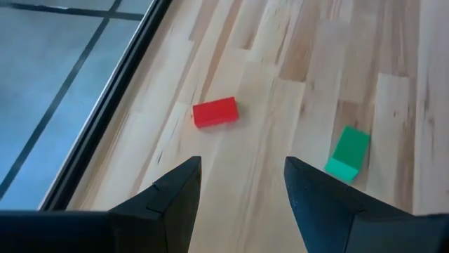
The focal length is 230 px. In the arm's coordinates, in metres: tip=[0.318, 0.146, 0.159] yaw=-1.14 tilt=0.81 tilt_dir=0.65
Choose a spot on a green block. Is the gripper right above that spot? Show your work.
Green block: pixel (349, 154)
Going straight down, the gripper lands at: (268, 206)
Gap right in the picture ≈ 0.094 m
Gap up in the picture ≈ 0.051 m
Picture right, in the arm's axes = (cos(yaw), sin(yaw)) = (cos(-1.14), sin(-1.14)) = (0.418, -0.909)
Picture up, in the arm's axes = (-sin(yaw), cos(yaw)) = (0.909, 0.418)
Move = gap right * picture right + gap up * picture up = 0.094 * (0.418, -0.909) + 0.051 * (0.909, 0.418) = (0.086, -0.064) m
New position = tip + move = (0.318, 0.146) + (0.086, -0.064) = (0.404, 0.082) m
Distance to move = sqrt(0.086^2 + (-0.064)^2) = 0.107 m
Lined up (within 0.02 m)? 0.107 >= 0.02, so no
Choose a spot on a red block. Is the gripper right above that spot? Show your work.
Red block: pixel (215, 111)
Going straight down, the gripper lands at: (268, 206)
Gap right in the picture ≈ -0.060 m
Gap up in the picture ≈ 0.122 m
Picture right, in the arm's axes = (cos(yaw), sin(yaw)) = (cos(-1.14), sin(-1.14)) = (0.418, -0.909)
Picture up, in the arm's axes = (-sin(yaw), cos(yaw)) = (0.909, 0.418)
Move = gap right * picture right + gap up * picture up = -0.060 * (0.418, -0.909) + 0.122 * (0.909, 0.418) = (0.086, 0.106) m
New position = tip + move = (0.318, 0.146) + (0.086, 0.106) = (0.404, 0.252) m
Distance to move = sqrt(0.086^2 + 0.106^2) = 0.136 m
Lined up (within 0.02 m)? 0.136 >= 0.02, so no
